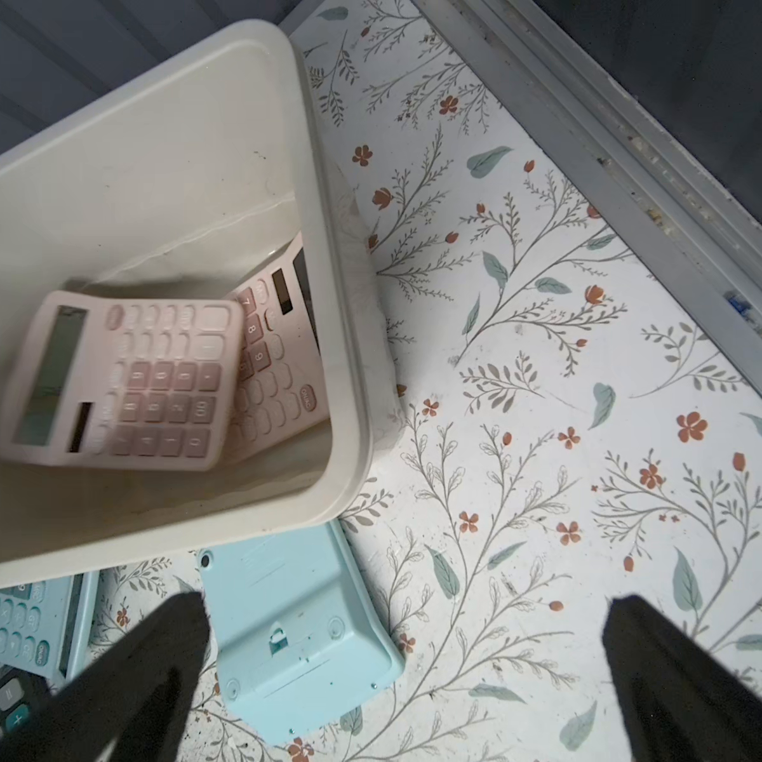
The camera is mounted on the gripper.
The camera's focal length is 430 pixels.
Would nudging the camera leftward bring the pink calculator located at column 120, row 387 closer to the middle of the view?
yes
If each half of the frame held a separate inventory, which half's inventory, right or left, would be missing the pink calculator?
right
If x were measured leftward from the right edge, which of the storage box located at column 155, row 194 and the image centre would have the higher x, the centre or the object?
the object
